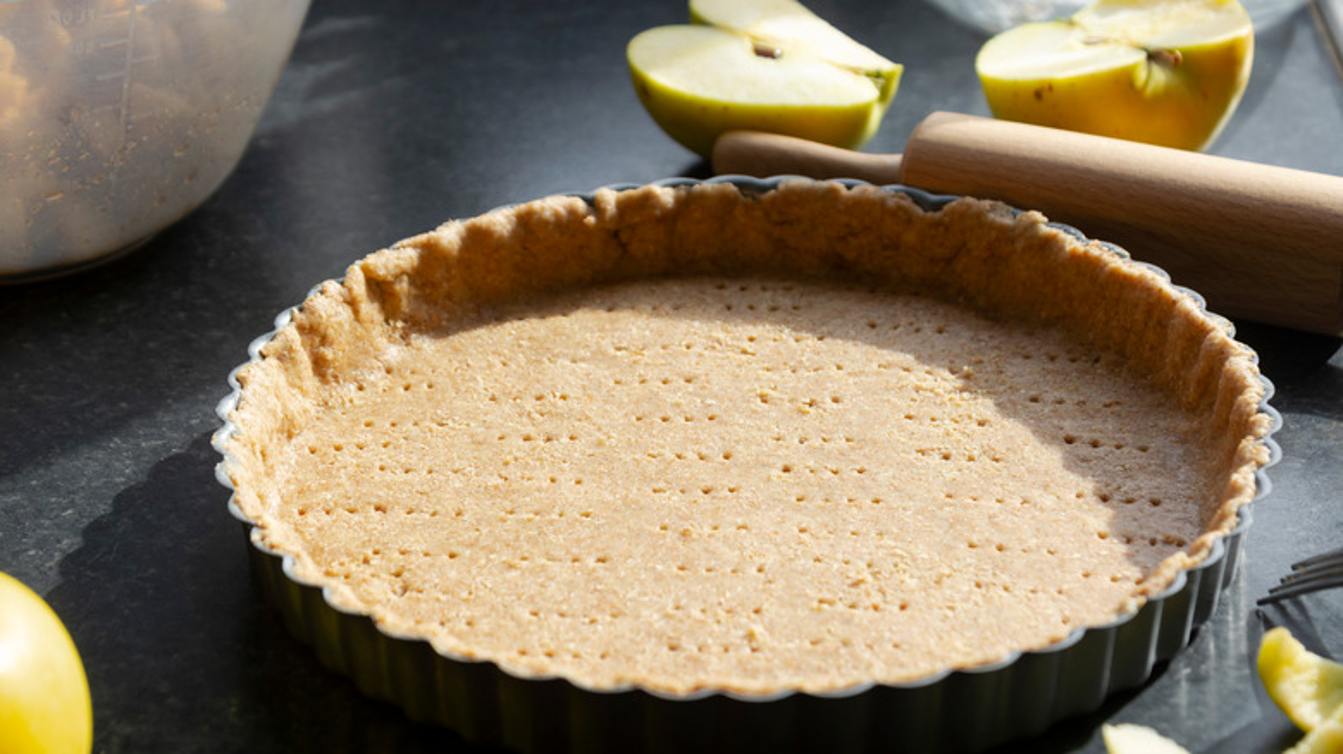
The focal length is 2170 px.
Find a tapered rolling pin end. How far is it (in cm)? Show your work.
Location: (798, 159)
Endpoints: (713, 150), (899, 169)
Size in the image = √((899 − 713)² + (169 − 150)²) = 187 px
Actual size ≈ 5.4 cm
Depth = focal length × actual size ÷ size in the image = 2170 × 5.4 ÷ 187 = 62.7 cm
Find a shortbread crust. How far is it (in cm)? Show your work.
Location: (746, 441)
Endpoints: (238, 441), (1262, 432)
Size in the image = √((1262 − 238)² + (441 − 432)²) = 1024 px
Actual size ≈ 25.4 cm
Depth = focal length × actual size ÷ size in the image = 2170 × 25.4 ÷ 1024 = 53.8 cm
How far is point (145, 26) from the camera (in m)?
0.572
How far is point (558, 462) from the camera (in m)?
0.537
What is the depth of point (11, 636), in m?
0.440
